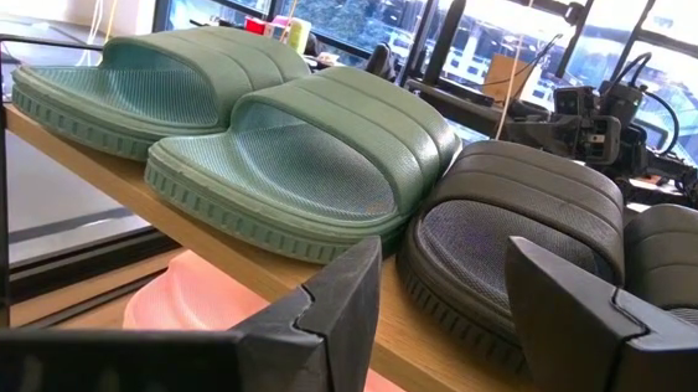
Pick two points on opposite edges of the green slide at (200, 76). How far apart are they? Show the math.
Physical span ~ 13.7 cm
Endpoints: (44, 125), (291, 49)
Apparent span = sqrt((291 - 44)**2 + (125 - 49)**2) = 258 px
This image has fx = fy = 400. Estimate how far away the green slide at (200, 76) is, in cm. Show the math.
Distance from the camera = focal length * physical span / apparent span = 400 * 13.7 / 258 = 21.2 cm
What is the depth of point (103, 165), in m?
0.180
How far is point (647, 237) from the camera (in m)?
0.195
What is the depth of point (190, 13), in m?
3.978
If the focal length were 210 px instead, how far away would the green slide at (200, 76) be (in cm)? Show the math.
Distance from the camera = focal length * physical span / apparent span = 210 * 13.7 / 258 = 11.2 cm
